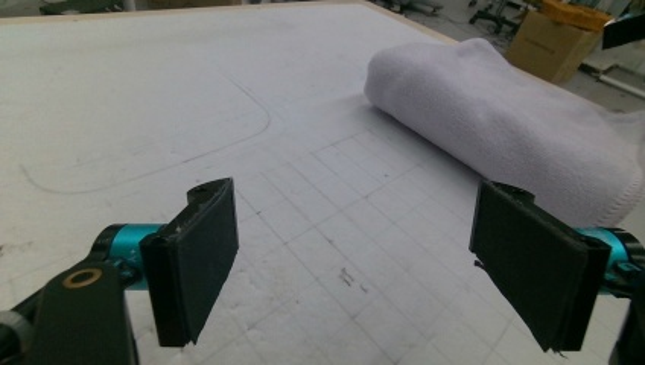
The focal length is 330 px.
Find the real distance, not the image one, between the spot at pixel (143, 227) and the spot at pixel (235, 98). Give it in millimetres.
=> Approximately 192 mm.
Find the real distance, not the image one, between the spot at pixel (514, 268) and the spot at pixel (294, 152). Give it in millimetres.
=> Approximately 156 mm.
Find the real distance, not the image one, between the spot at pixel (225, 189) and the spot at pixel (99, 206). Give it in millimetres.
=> Approximately 106 mm.
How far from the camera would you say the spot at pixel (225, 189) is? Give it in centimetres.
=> The camera is 9.2 cm from the spot at pixel (225, 189).
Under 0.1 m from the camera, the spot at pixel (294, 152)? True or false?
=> false
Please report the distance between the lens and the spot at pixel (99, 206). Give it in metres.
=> It's roughly 0.160 m from the lens.
